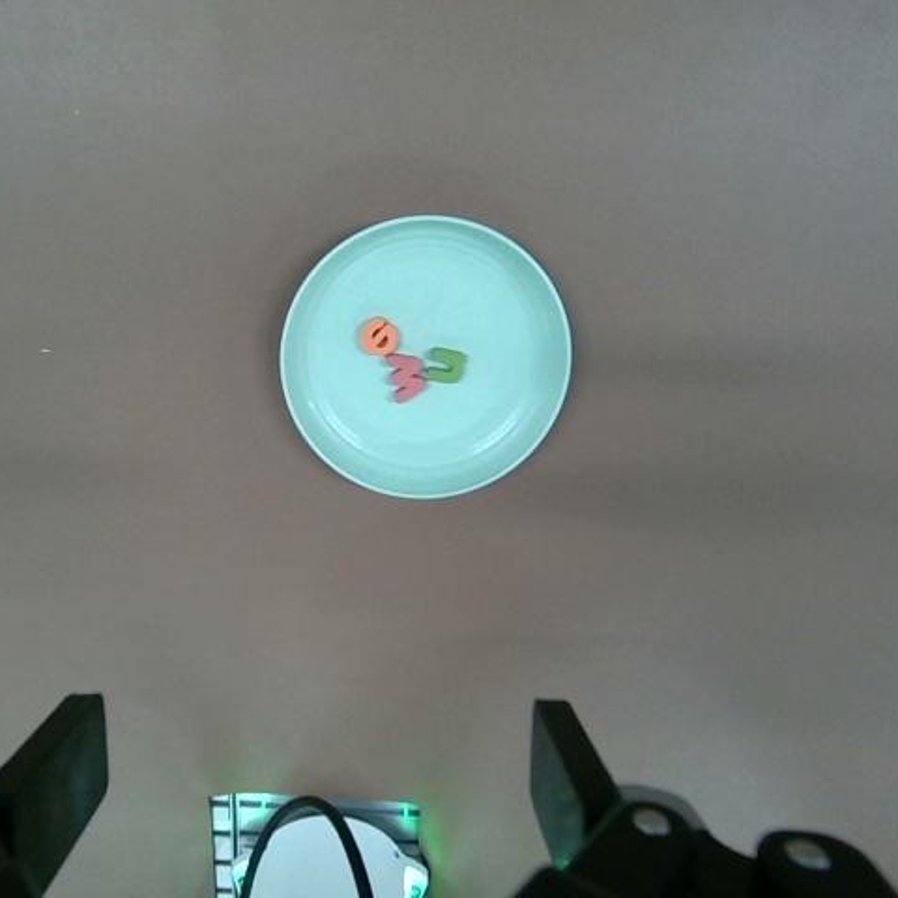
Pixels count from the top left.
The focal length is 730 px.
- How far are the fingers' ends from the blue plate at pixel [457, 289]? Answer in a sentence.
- The distance from the fingertips to the blue plate is 37.7 cm.
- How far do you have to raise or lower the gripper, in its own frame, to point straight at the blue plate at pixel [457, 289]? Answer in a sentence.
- The gripper's vertical error to the blue plate at pixel [457, 289], expressed in its own frame, is 13.2 cm up.
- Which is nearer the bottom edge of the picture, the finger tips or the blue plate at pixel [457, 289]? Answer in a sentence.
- The finger tips are nearer the bottom of the picture than the blue plate at pixel [457, 289].
